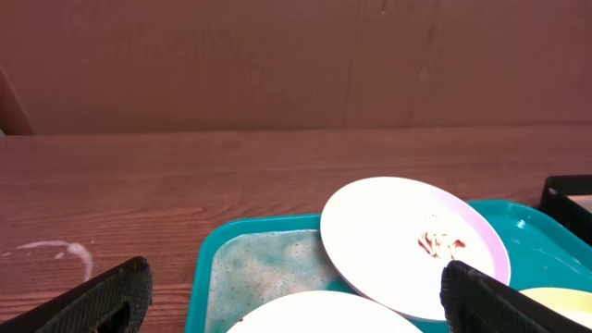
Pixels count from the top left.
- spatial distance the surface at <327, 216> to the surface at <299, 251>: 48 millimetres
- measured depth of the surface at <45, 111>: 586 millimetres
- the surface at <112, 33> observed depth: 516 millimetres
